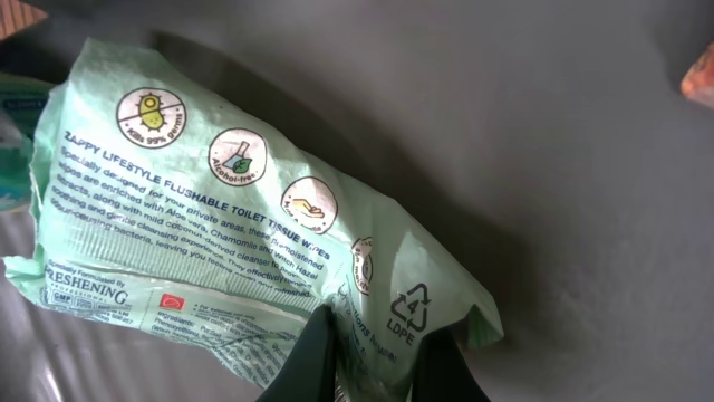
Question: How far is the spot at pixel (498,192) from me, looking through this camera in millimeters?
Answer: 93

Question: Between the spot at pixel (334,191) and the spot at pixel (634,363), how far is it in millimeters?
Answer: 89

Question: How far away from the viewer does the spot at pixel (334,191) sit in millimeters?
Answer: 85

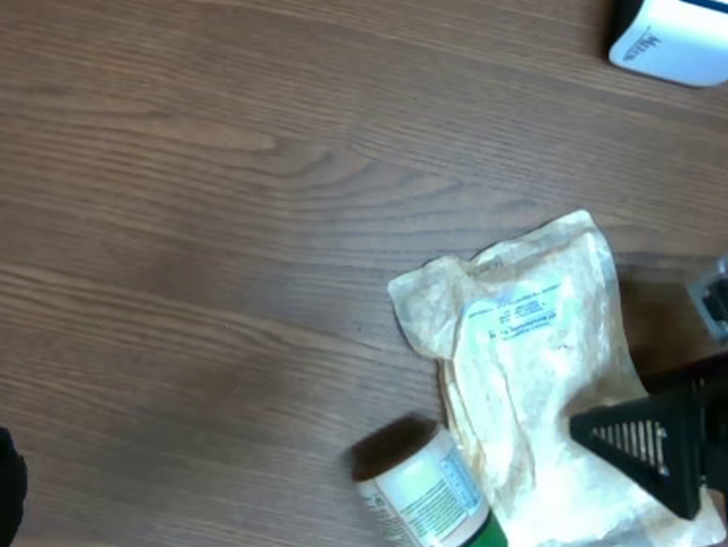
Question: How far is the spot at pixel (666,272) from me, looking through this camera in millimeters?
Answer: 456

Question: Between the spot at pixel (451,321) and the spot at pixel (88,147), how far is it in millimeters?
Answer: 271

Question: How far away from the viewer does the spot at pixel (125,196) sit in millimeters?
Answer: 422

